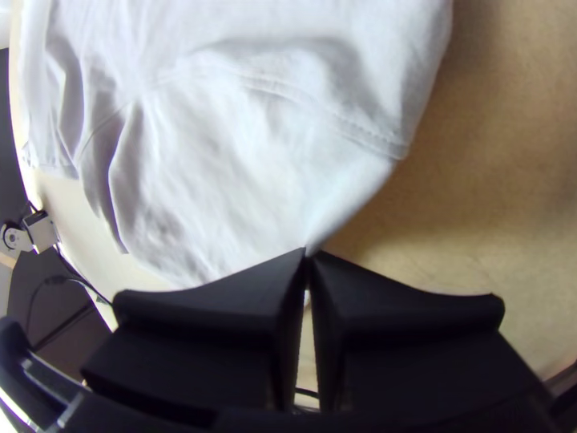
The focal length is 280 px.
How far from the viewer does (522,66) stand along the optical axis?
57 mm

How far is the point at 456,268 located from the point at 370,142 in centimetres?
6.7

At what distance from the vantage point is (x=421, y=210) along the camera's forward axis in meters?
0.098

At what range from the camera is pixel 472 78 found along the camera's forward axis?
0.223 ft

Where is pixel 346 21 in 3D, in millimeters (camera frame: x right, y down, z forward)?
(19, -66, 75)

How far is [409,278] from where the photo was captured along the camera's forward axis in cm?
11.4

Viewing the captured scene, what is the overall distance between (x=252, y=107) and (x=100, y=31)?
0.491ft

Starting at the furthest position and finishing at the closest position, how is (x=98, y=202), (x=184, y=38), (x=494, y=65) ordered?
(x=98, y=202) > (x=184, y=38) > (x=494, y=65)

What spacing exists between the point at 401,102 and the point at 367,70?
0.016 metres

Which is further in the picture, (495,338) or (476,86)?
(476,86)

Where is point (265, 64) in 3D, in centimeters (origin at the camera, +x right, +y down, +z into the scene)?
(-0.9, -5.6, 9.2)

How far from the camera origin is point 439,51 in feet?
0.216

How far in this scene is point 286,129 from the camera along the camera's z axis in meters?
0.101

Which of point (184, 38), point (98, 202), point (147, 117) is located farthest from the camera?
point (98, 202)

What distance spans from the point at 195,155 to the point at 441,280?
128 mm

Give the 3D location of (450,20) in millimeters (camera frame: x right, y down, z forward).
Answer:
(53, -63, 61)

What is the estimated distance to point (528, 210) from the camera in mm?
77

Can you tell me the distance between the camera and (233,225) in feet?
0.443

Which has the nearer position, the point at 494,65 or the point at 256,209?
the point at 494,65

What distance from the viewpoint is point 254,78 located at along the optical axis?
0.316ft

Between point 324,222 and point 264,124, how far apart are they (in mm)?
45

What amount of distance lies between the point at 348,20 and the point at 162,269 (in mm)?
180

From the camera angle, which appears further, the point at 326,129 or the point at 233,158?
the point at 233,158
